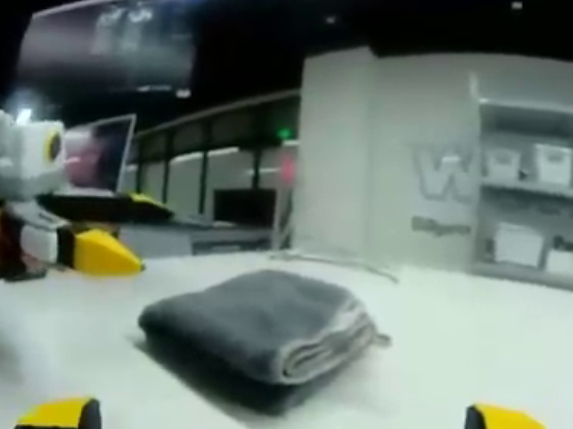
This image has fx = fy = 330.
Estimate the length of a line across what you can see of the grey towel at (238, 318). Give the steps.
True size ≈ 20.6 cm
Edges: (160, 300), (365, 348)
Size in the image = sqrt((365 - 160)^2 + (348 - 300)^2) = 211 px
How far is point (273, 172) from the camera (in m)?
3.841
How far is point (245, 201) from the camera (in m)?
3.673
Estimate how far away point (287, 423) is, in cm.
20.5
